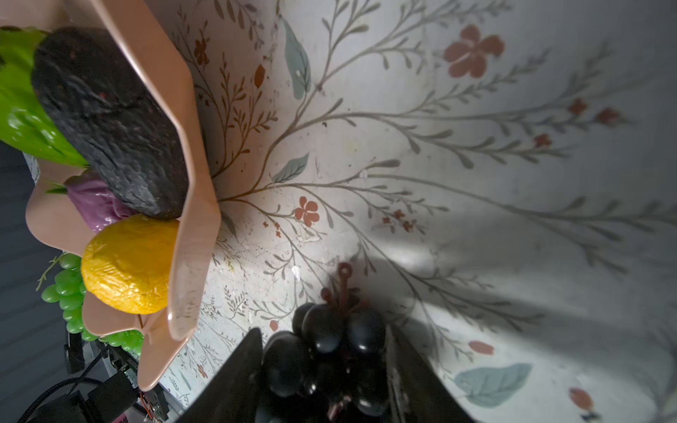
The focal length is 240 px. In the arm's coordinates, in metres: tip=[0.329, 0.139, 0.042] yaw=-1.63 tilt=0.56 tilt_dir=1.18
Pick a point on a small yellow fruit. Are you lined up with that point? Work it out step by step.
Small yellow fruit: pixel (125, 266)
Where the gripper would land: (335, 334)
Offset right in the image ≈ -0.102 m
Offset up in the image ≈ 0.014 m
Image right, in the arm's axes = (cos(yaw), sin(yaw)) = (cos(-1.63), sin(-1.63)) = (-0.059, -0.998)
Image up, in the arm's axes = (-sin(yaw), cos(yaw)) = (0.998, -0.059)
Move = offset right · image right + offset up · image up = -0.102 · (-0.059, -0.998) + 0.014 · (0.998, -0.059) = (0.020, 0.101) m
Goal = tip + move = (0.329, 0.139) + (0.020, 0.101) = (0.349, 0.240) m
Distance to move = √(0.020² + 0.101²) = 0.103 m
Lined up (within 0.02 m)? 0.103 ≥ 0.02, so no
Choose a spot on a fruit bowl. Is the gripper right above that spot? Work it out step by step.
Fruit bowl: pixel (57, 226)
Where the gripper would land: (335, 334)
Offset right in the image ≈ -0.249 m
Offset up in the image ≈ 0.002 m
Image right, in the arm's axes = (cos(yaw), sin(yaw)) = (cos(-1.63), sin(-1.63)) = (-0.059, -0.998)
Image up, in the arm's axes = (-sin(yaw), cos(yaw)) = (0.998, -0.059)
Move = offset right · image right + offset up · image up = -0.249 · (-0.059, -0.998) + 0.002 · (0.998, -0.059) = (0.017, 0.248) m
Goal = tip + move = (0.329, 0.139) + (0.017, 0.248) = (0.346, 0.387) m
Distance to move = √(0.017² + 0.248²) = 0.249 m
Lined up (within 0.02 m)? 0.249 ≥ 0.02, so no
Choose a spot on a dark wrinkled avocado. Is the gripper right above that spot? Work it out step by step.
Dark wrinkled avocado: pixel (99, 104)
Where the gripper would land: (335, 334)
Offset right in the image ≈ -0.103 m
Offset up in the image ≈ 0.085 m
Image right, in the arm's axes = (cos(yaw), sin(yaw)) = (cos(-1.63), sin(-1.63)) = (-0.059, -0.998)
Image up, in the arm's axes = (-sin(yaw), cos(yaw)) = (0.998, -0.059)
Move = offset right · image right + offset up · image up = -0.103 · (-0.059, -0.998) + 0.085 · (0.998, -0.059) = (0.091, 0.098) m
Goal = tip + move = (0.329, 0.139) + (0.091, 0.098) = (0.420, 0.237) m
Distance to move = √(0.091² + 0.098²) = 0.134 m
Lined up (within 0.02 m)? 0.134 ≥ 0.02, so no
